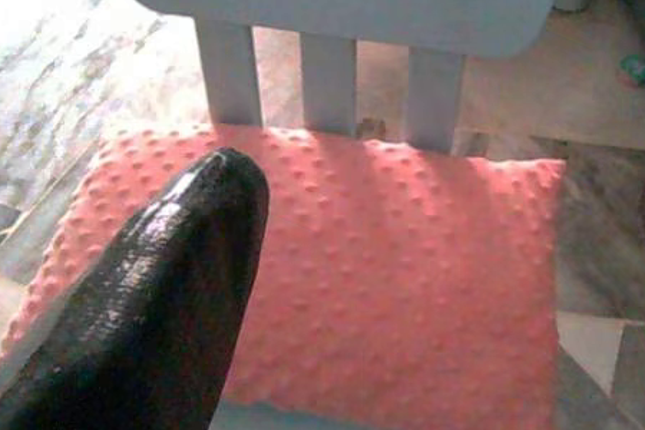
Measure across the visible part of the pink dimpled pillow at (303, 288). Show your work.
True span ≈ 22.0 cm
Edge pixels: (279, 407), (335, 138)
Apparent span = √((335 − 279)² + (407 − 138)²) = 275 px
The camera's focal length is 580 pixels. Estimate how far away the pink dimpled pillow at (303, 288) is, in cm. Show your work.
Distance = focal length × true span / apparent span = 580 × 22.0 / 275 = 46.4 cm
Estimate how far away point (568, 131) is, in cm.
101.1
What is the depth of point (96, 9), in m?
1.172
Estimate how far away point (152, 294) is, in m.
0.062
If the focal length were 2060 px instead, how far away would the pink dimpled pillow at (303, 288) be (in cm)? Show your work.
Distance = focal length × true span / apparent span = 2060 × 22.0 / 275 = 164.8 cm
